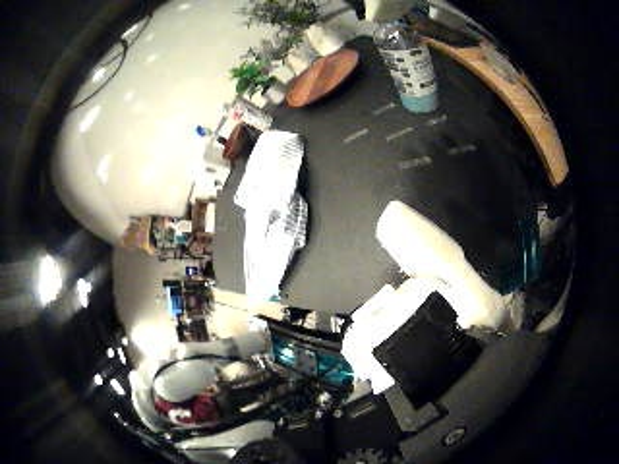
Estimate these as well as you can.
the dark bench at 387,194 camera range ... 0.20 metres
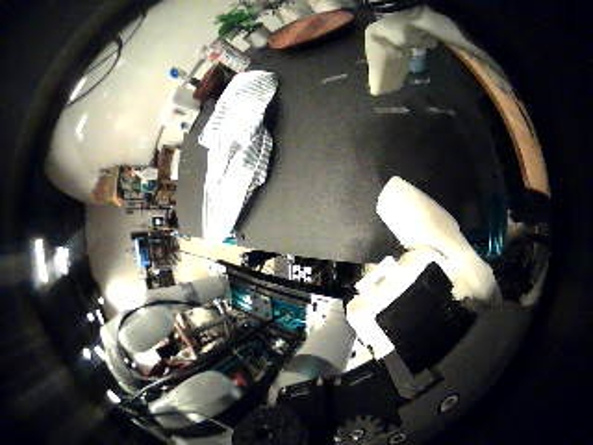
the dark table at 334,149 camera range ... 0.19 metres
